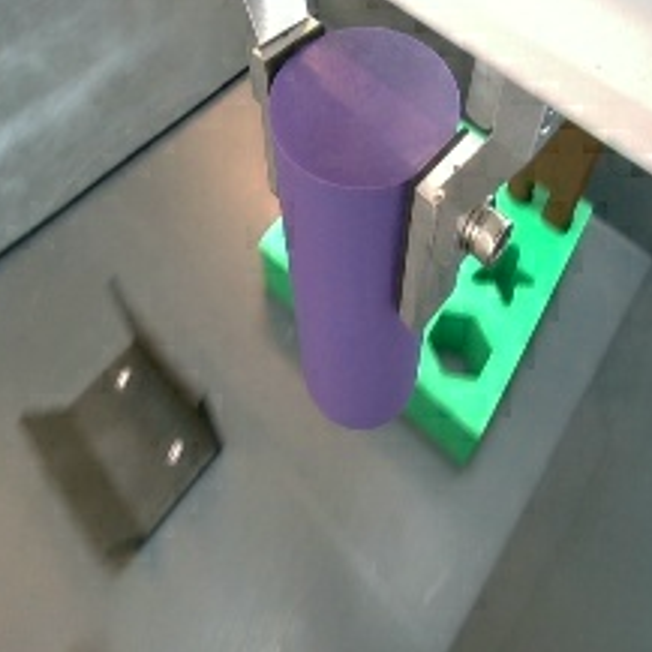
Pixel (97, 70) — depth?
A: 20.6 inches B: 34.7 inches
A: 20.6 inches
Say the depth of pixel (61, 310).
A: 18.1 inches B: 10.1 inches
A: 18.1 inches
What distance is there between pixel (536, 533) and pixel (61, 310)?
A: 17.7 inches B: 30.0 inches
A: 17.7 inches
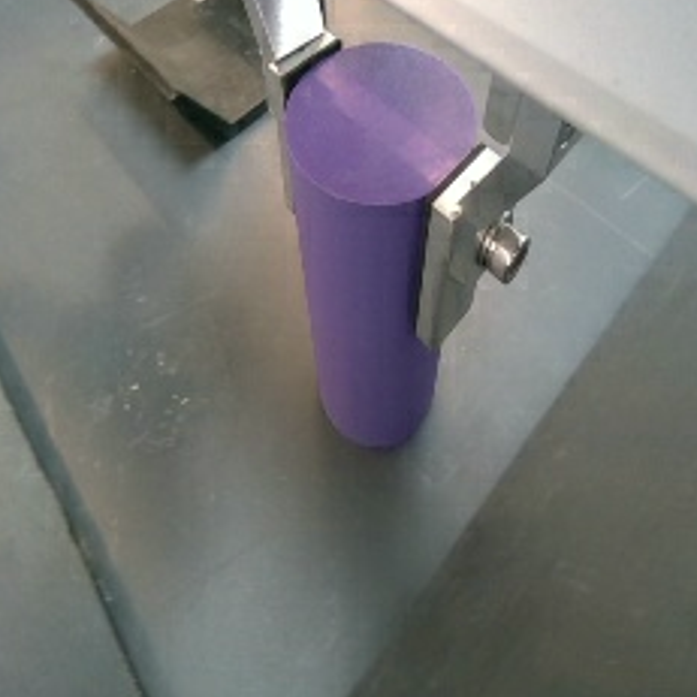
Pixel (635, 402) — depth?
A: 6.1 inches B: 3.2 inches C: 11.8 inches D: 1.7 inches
A: 6.1 inches
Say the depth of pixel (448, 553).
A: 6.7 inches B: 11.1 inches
A: 6.7 inches
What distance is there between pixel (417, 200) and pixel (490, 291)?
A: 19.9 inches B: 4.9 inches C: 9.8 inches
B: 4.9 inches
